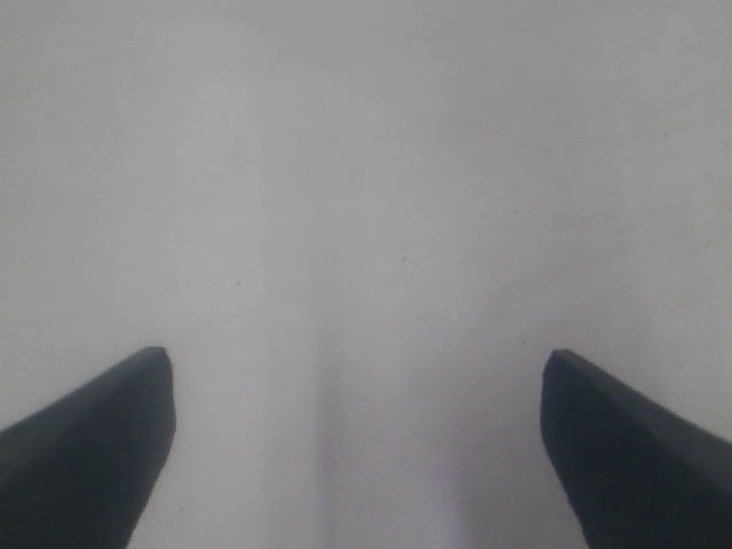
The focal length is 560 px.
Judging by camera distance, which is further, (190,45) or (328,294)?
(190,45)

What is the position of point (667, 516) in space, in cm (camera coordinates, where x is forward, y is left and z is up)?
(7.7, -4.1, -3.6)

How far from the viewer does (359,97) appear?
27.1cm

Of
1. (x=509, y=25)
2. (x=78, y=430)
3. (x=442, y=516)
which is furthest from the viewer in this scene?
(x=509, y=25)

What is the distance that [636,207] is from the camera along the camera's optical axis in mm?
230

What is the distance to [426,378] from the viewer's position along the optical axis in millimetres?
229

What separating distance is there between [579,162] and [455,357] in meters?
0.098

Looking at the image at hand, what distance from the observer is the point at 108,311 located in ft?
0.894

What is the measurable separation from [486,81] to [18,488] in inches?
9.47

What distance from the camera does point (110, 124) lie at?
0.996 feet

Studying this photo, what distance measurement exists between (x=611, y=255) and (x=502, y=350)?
0.189 ft

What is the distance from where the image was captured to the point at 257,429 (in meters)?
0.238

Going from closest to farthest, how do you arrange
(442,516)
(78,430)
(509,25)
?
(78,430)
(442,516)
(509,25)

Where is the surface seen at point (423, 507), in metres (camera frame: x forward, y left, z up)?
(0.218, -0.023, -0.099)

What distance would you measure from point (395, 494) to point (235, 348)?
0.091 meters

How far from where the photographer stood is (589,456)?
0.100 m

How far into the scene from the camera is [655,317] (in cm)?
21.8

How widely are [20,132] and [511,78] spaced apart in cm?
26.5

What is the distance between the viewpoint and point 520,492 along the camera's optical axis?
0.212 meters

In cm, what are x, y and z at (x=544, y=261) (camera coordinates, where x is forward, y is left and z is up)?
(23.1, -7.4, -0.5)

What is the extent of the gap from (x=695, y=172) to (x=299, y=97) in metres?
0.179

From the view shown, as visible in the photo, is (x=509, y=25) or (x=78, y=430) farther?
(x=509, y=25)

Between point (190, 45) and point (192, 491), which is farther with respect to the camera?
point (190, 45)
